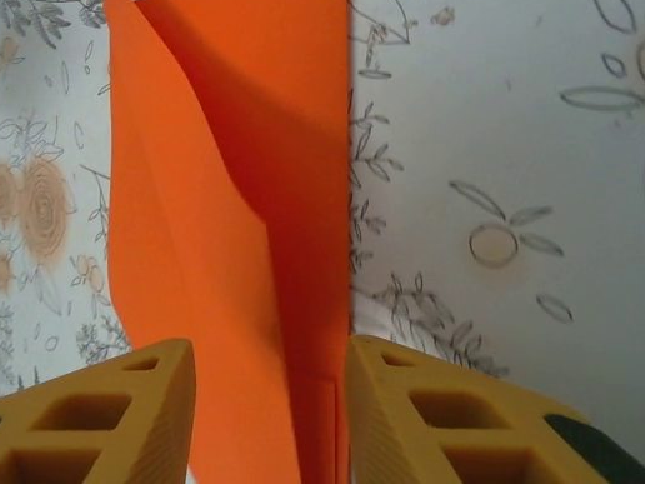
**Question:** The orange paper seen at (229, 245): how far in front of the fingers, along the direction the hand points? No need to be exact.
**Answer:** 33 mm

**Question:** What's the sideways correction so the jaws line up with the orange paper? No need to be exact.
**Answer:** 10 mm to the left

